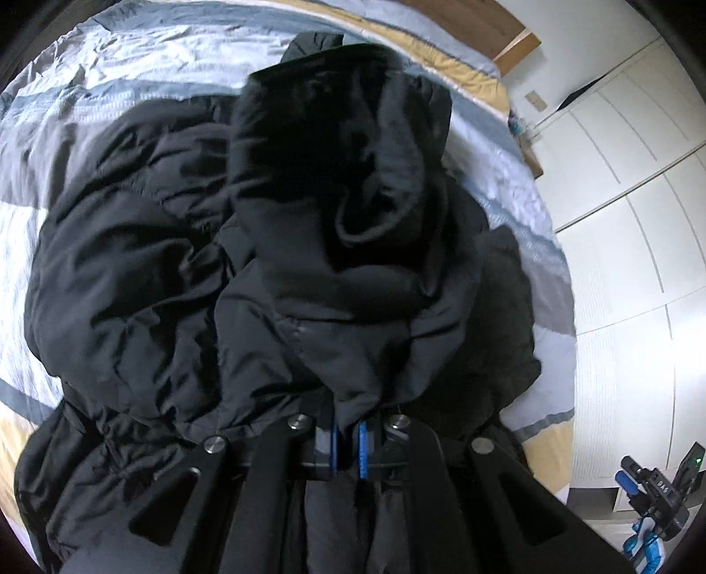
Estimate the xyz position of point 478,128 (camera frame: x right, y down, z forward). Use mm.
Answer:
(380, -498, 618)

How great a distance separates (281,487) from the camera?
49 millimetres

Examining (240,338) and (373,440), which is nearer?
(373,440)

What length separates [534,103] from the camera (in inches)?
42.33

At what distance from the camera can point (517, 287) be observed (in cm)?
25.0

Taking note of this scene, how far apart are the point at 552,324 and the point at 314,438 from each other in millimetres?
578

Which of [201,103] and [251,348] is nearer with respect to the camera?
[251,348]

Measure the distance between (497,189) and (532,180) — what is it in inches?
14.38

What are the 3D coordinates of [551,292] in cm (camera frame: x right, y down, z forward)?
(45.1, -1.2, 48.4)

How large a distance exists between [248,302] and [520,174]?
2.798ft

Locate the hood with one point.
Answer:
(340, 168)

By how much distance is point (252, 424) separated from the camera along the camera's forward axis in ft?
0.360

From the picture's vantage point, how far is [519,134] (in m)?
1.127

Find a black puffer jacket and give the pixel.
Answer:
(145, 273)

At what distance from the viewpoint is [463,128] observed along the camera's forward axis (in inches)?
21.62

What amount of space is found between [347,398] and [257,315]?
5.5cm

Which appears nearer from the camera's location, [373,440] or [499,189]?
[373,440]

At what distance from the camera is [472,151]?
508mm

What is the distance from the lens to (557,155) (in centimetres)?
110.8
